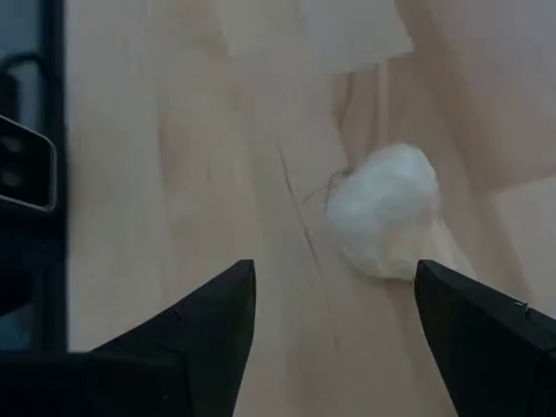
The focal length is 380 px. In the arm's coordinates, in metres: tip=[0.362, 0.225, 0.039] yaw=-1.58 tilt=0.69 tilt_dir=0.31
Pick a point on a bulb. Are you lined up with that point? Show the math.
Bulb: at (383, 211)
Where the gripper would land if lowered straight down: (359, 288)
Offset right in the picture ≈ 0.013 m
Offset up in the picture ≈ 0.021 m
Picture right, in the arm's axes = (cos(yaw), sin(yaw)) = (cos(-1.58), sin(-1.58)) = (-0.009, -1.000)
Picture up, in the arm's axes = (-sin(yaw), cos(yaw)) = (1.000, -0.009)
Move = offset right × picture right + offset up × picture up = 0.013 × (-0.009, -1.000) + 0.021 × (1.000, -0.009) = (0.021, -0.013) m
Target = tip + move = (0.362, 0.225) + (0.021, -0.013) = (0.383, 0.212) m
Distance to move = √(0.021² + (-0.013)²) = 0.025 m
Lined up (within 0.02 m)? 0.025 ≥ 0.02, so no
